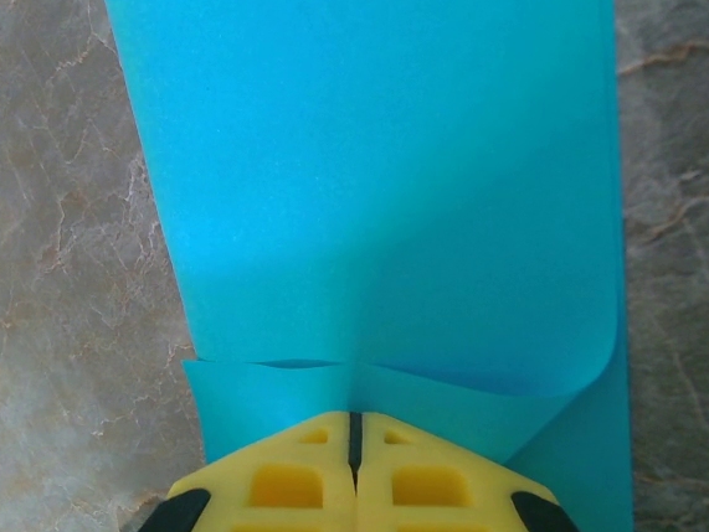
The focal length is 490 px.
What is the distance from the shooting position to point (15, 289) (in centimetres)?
19.4

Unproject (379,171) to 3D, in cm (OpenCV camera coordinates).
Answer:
(0.4, -1.5, 7.7)

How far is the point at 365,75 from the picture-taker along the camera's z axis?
7.4 centimetres

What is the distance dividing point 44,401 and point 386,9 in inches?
8.75

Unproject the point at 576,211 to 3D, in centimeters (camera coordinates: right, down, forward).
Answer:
(2.8, -0.7, 6.0)

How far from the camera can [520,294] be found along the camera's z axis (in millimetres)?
69

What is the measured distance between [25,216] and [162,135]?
0.093 meters

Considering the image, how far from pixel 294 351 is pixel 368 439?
0.030 metres

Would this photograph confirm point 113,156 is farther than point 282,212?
Yes

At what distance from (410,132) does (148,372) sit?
0.367ft

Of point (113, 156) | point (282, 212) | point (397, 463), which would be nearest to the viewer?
point (397, 463)

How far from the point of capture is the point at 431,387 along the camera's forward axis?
0.277ft

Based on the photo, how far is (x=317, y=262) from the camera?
92 millimetres

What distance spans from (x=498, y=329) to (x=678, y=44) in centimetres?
4.2

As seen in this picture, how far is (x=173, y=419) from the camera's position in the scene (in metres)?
0.143

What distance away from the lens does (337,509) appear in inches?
2.40

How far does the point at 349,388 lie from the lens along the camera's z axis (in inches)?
3.76

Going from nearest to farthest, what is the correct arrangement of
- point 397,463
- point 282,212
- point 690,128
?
point 690,128, point 397,463, point 282,212

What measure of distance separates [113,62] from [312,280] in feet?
0.228

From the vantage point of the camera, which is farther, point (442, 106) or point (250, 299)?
point (250, 299)

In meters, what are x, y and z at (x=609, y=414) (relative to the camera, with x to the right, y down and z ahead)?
(0.034, 0.020, 0.065)

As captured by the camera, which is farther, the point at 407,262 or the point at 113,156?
the point at 113,156

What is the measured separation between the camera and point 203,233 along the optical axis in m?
0.109
